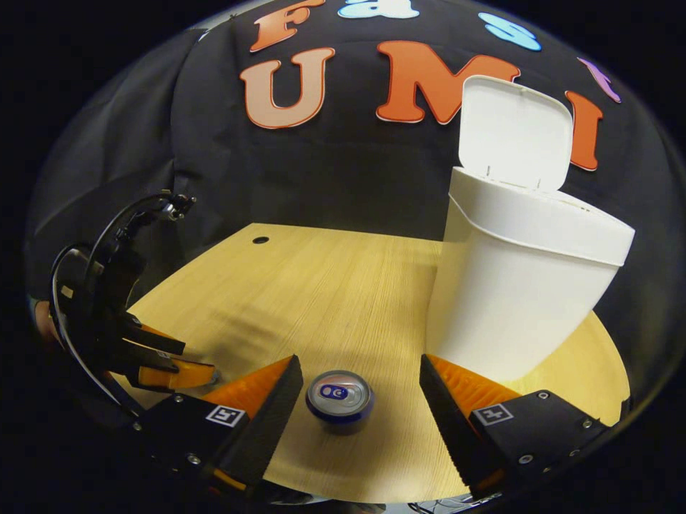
Q: Estimate depth: the spot at (x=343, y=252). In cm, please.
A: 60.5 cm
Q: Relative to the camera, is the spot at (x=441, y=298) farther off than the spot at (x=278, y=249)? Return a boolean.
A: false
Q: Is the spot at (x=404, y=234) more in the foreground than the spot at (x=315, y=343)? Return a boolean.
A: false
Q: Is the spot at (x=284, y=274) at less than 100 cm from the camera? Return a boolean.
A: true
